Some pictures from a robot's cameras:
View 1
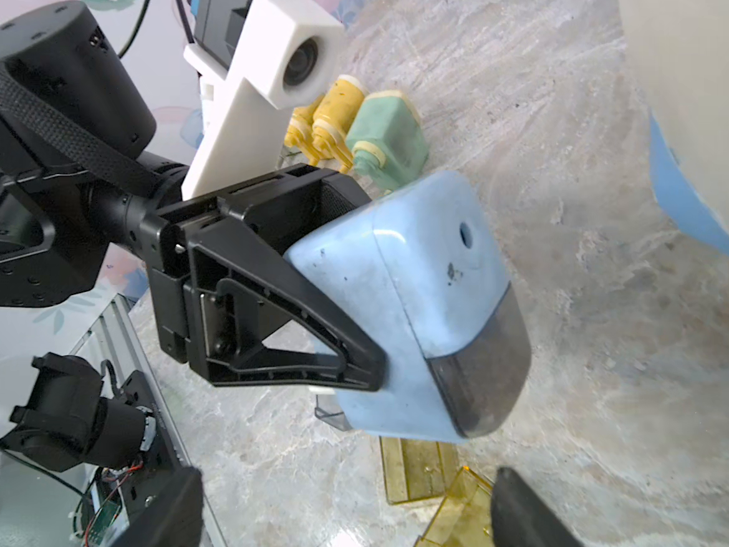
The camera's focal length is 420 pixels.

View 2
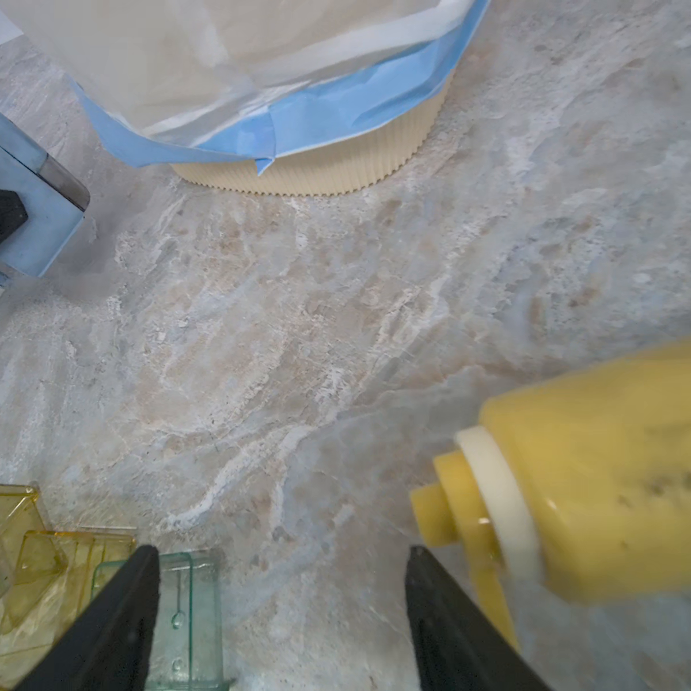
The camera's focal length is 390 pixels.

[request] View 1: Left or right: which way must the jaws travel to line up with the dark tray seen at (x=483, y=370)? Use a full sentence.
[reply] Relative to my fingers, the dark tray seen at (x=483, y=370) is on my right.
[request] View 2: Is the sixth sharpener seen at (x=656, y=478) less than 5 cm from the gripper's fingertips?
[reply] no
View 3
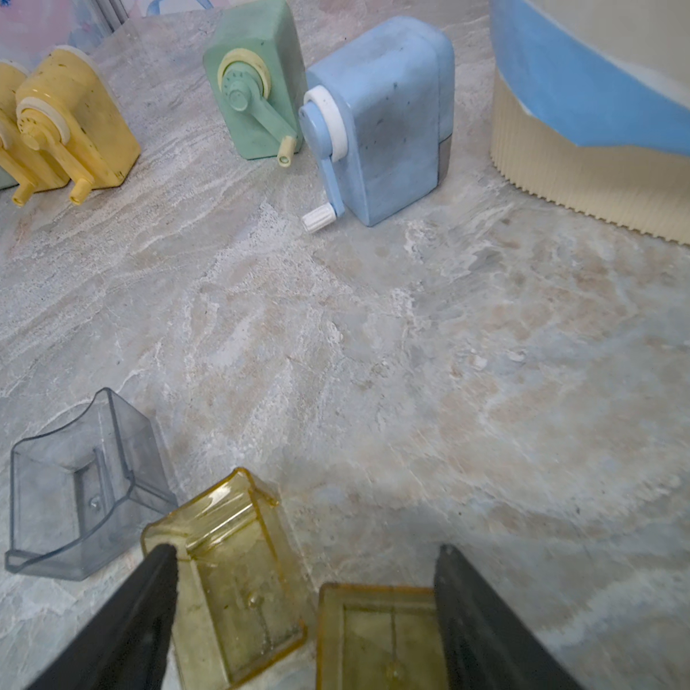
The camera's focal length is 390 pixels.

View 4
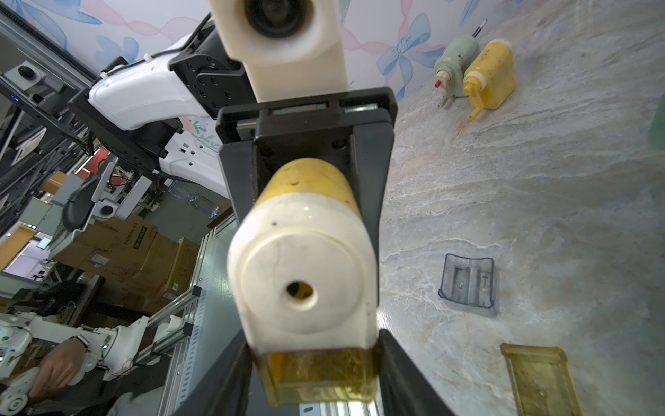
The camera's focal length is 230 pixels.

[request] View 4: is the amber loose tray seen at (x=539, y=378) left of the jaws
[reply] no
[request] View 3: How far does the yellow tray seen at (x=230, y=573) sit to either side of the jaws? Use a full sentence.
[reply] I need to move sideways to line up with the yellow tray seen at (x=230, y=573), and the move is 3.5 cm left.
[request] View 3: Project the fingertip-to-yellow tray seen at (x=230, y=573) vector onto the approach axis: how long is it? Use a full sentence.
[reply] The gripper's remaining advance to be level with the yellow tray seen at (x=230, y=573) is 4.4 cm.
